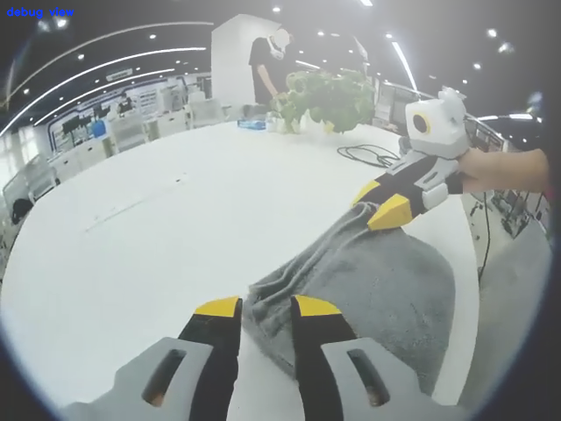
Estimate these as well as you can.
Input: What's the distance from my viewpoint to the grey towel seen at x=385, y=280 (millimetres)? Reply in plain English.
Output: The grey towel seen at x=385, y=280 sits about 130 mm away.
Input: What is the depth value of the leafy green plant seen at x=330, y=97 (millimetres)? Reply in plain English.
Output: Its depth is about 504 mm.
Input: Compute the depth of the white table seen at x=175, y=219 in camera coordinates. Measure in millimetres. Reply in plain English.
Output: Roughly 256 mm from the viewpoint.
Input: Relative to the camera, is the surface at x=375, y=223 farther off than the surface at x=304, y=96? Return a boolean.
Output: false
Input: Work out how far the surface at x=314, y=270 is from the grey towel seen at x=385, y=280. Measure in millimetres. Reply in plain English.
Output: I get 64 mm.
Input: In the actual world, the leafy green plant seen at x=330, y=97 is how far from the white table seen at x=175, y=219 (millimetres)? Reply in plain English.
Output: Just about 567 mm.
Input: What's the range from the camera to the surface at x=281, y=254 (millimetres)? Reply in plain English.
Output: It's 214 mm away.
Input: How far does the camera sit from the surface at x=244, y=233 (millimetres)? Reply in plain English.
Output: Looks like 240 mm.
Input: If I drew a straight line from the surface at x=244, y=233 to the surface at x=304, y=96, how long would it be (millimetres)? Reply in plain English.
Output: Roughly 525 mm.
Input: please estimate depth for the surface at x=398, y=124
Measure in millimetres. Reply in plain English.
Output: The surface at x=398, y=124 sits about 4851 mm away.
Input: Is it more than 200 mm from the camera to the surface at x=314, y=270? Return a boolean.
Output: false
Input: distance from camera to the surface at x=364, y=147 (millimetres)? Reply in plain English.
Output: About 648 mm from the camera.
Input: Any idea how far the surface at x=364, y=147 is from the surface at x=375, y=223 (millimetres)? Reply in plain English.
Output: Approximately 607 mm.
